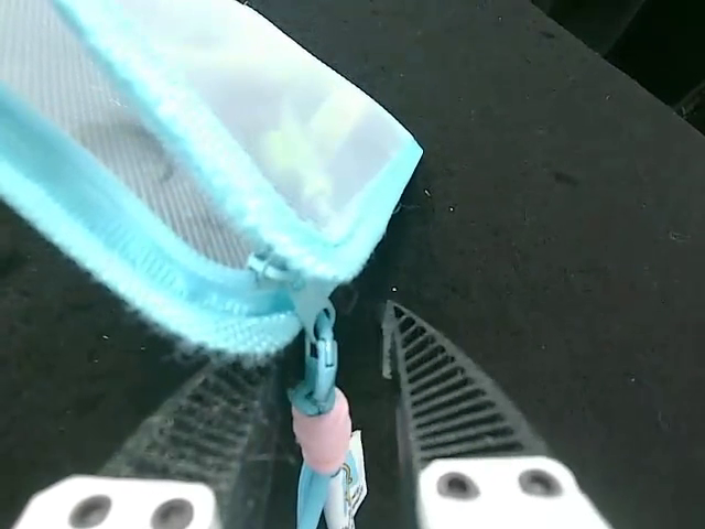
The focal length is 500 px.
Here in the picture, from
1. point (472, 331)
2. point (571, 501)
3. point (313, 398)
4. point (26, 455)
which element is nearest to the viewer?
point (571, 501)

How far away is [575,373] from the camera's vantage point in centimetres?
23.3

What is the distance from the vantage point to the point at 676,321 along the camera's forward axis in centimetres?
26.0

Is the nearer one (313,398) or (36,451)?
(313,398)

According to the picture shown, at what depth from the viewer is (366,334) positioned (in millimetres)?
216

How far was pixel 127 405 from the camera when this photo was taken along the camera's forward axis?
0.182 meters

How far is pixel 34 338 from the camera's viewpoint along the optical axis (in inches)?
7.23

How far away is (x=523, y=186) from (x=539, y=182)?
0.012m

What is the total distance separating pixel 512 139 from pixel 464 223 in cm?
7.3

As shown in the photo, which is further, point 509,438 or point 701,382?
point 701,382

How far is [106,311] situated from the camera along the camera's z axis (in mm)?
194

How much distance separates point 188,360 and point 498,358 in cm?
13.4

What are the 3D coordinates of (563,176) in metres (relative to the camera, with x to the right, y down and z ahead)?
(0.125, -0.047, 0.289)

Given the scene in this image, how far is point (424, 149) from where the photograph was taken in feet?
0.899

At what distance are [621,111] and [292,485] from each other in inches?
12.21

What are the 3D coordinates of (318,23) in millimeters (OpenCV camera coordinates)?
(-17, -142, 303)

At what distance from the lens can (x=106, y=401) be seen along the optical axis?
0.181 m

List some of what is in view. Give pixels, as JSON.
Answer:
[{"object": "slider", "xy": [270, 268]}]
